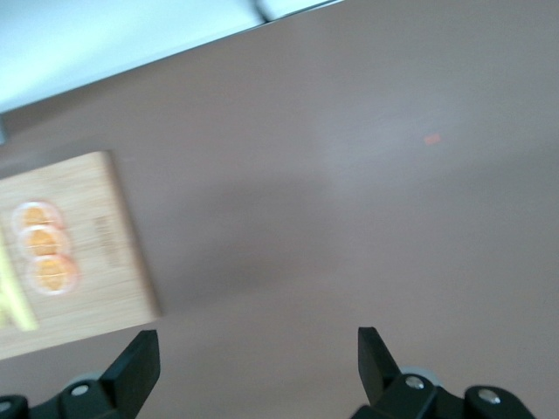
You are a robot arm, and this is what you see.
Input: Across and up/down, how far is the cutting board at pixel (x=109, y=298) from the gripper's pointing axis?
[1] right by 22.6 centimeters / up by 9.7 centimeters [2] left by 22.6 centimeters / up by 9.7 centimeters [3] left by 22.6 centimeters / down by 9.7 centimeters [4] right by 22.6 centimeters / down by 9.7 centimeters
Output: 3
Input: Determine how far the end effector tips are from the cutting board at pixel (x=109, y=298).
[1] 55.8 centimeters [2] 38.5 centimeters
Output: 2
